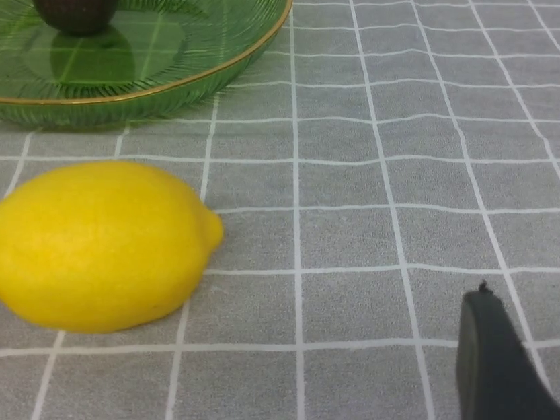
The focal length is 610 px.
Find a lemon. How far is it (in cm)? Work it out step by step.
Position in the image: (98, 240)
Edges: (97, 161), (97, 332)
Size in the image = 332 - 161 = 171 px
Physical size: about 6.4 cm
Depth = focal length * physical size / size in the image = 610 * 6.4 / 171 = 22.8 cm
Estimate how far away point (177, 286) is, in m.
0.227
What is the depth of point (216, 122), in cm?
35.2
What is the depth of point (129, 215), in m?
0.218
